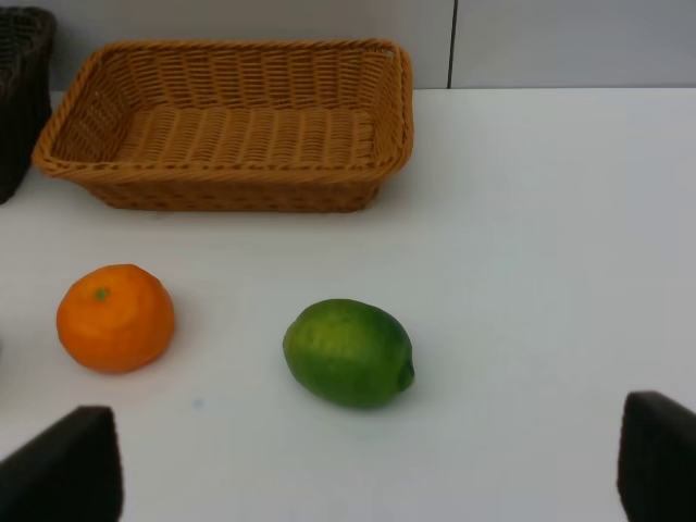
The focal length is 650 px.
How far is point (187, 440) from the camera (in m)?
0.41
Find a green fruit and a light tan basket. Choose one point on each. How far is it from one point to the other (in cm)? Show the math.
Green fruit: at (349, 352), depth ≈ 38.5 cm
Light tan basket: at (228, 125), depth ≈ 63.3 cm
Offset in the image plane ≈ 21.9 cm
Depth offset = 63.3 − 38.5 = 24.8 cm
Straight-line distance = √(offset in the image plane² + depth offset²) = √(21.9² + 24.8²) = 33.1 cm
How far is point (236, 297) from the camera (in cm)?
49.3
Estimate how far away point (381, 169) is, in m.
0.49
